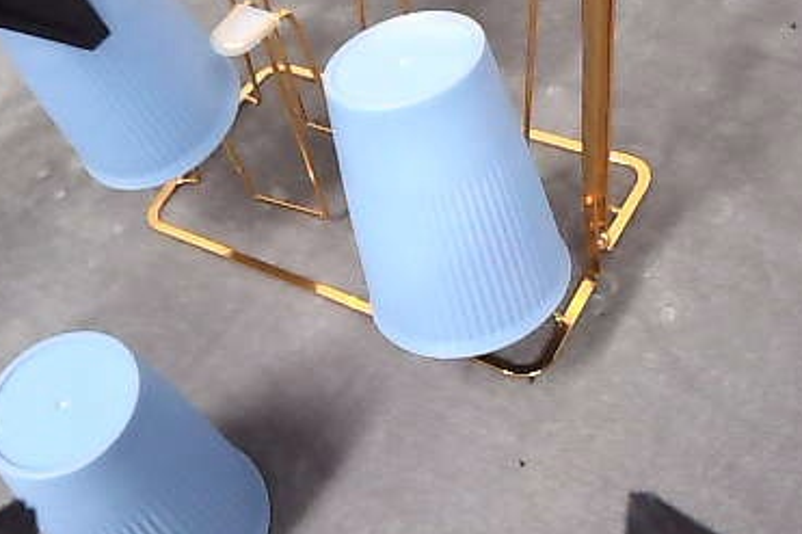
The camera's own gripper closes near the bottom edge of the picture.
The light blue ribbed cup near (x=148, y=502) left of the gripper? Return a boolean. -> True
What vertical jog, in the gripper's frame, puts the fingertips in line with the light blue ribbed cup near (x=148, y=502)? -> Down by 11.4 centimetres
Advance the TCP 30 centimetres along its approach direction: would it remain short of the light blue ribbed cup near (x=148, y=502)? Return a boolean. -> False
